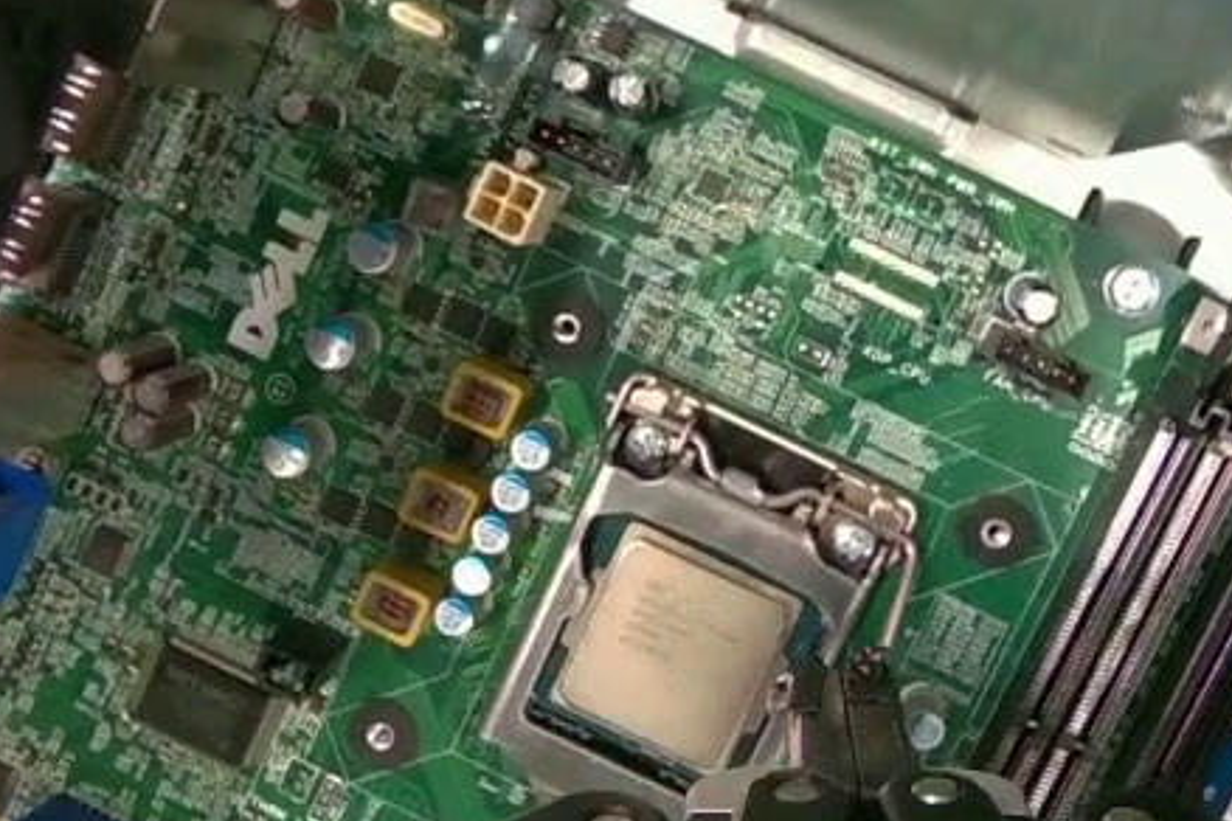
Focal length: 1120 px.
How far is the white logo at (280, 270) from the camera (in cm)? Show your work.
True size ≈ 2.4 cm
Opposite edges: (245, 349), (304, 218)
Apparent size = √((304 − 245)² + (349 − 218)²) = 144 px
Distance from the camera = focal length × true size ÷ apparent size = 1120 × 2.4 ÷ 144 = 18.7 cm
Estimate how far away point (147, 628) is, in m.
0.185
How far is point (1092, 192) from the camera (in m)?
0.182
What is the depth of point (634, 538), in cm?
17.3
